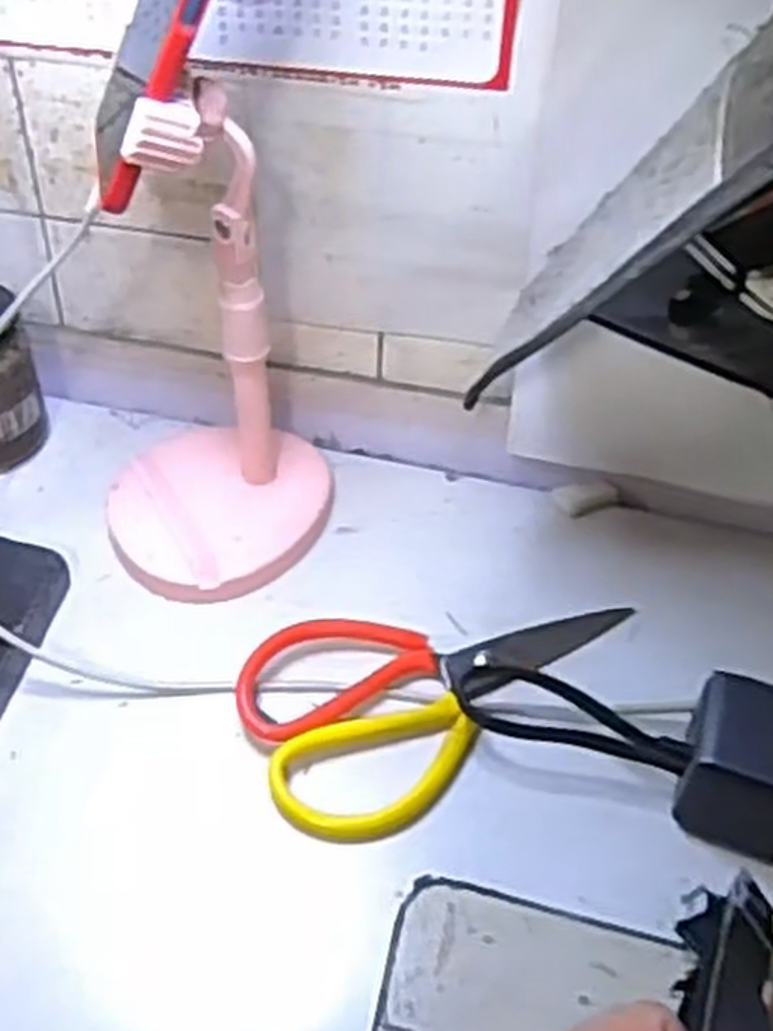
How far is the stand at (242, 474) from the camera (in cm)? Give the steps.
Edge pixels: (249, 137), (153, 593)
Actual size: about 22.7 cm
Size in pixels = sqrt((249 - 153)^2 + (593 - 137)^2) = 466 px
Focal length: about 1100 px
Depth = focal length * actual size / size in pixels = 1100 * 22.7 / 466 = 53.6 cm
